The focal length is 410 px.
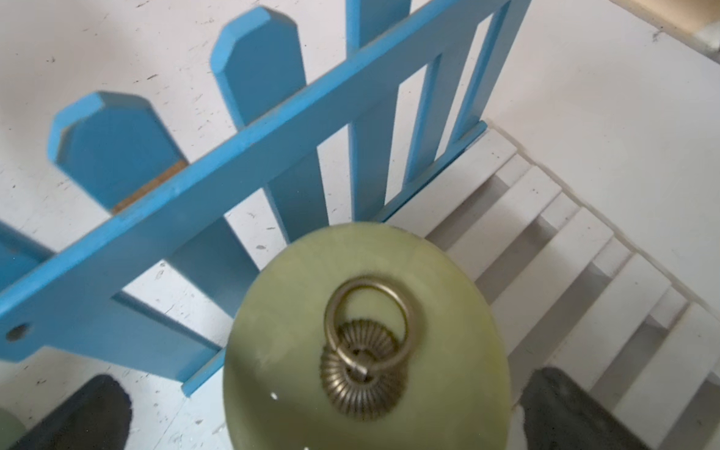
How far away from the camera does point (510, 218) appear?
0.236 m

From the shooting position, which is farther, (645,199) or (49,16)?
(49,16)

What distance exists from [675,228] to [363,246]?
0.222 meters

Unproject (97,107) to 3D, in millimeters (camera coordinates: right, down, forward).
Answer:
(-50, -21, 71)

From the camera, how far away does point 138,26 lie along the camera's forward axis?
11.56 inches

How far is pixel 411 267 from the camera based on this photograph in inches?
4.75

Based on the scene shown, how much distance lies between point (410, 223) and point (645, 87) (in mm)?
193

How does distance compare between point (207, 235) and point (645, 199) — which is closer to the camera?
point (207, 235)

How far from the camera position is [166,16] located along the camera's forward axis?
29.8 cm

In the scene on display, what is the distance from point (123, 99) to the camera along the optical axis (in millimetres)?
75

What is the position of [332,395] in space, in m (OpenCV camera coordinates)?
(-0.008, 0.039, 0.109)

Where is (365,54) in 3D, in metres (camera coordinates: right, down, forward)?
(0.001, -0.043, 0.107)

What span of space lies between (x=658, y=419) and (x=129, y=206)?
0.234m

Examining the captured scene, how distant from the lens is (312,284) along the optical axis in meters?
0.120

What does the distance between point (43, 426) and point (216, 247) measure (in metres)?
0.055

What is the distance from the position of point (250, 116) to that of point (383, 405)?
74 millimetres

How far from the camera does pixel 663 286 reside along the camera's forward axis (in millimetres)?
226

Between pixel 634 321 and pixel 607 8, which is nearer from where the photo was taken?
pixel 634 321

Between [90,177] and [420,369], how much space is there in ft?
0.291

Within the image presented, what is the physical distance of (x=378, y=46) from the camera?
0.355 feet

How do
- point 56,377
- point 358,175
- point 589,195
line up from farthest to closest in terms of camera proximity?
point 589,195 > point 56,377 > point 358,175

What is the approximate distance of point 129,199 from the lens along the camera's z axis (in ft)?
0.298

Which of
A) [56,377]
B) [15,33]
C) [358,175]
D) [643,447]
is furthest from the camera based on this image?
[15,33]
